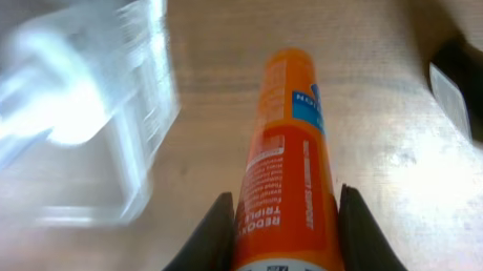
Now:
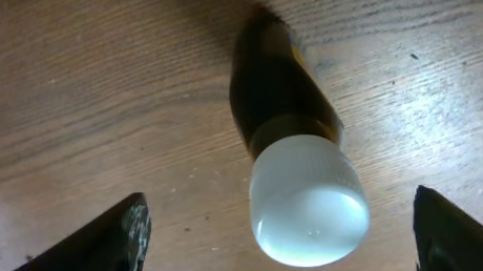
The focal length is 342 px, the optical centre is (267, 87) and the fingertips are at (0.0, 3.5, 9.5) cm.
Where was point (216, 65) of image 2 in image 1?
[408, 65]
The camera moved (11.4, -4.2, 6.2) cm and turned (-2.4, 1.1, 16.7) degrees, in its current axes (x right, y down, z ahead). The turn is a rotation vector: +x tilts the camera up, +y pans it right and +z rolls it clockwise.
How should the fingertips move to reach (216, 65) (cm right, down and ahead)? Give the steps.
Same point in image 1: (408, 65)
Lens distortion: small
Without the rotation = (408, 65) rotated by (2.4, -1.1, -16.7) degrees = (387, 12)
Parallax in x = 387 - 216 = 171 px
Pixels from centre = 387 - 267 = 120 px
Depth = (focal length * move right - pixels from centre * move ahead) / parallax = (342 * 11.4 - 120 * 6.2) / 171 = (3898.8 - 744) / 171 = 3154.8 / 171 = 18.4 cm
Right of the camera = (x - centre x) * depth / focal length = (216 - 267) * 18.4 / 342 = -2.7 cm
Down from the camera = (y - centre y) * depth / focal length = (65 - 87) * 18.4 / 342 = -1.2 cm
From the fingertips = (right, down, depth) - fingertips = (-2.7, -1.2, 18.4) - (0.0, 3.5, 9.5) = (-2.7, -4.7, 8.9) cm
Between the fingers? no
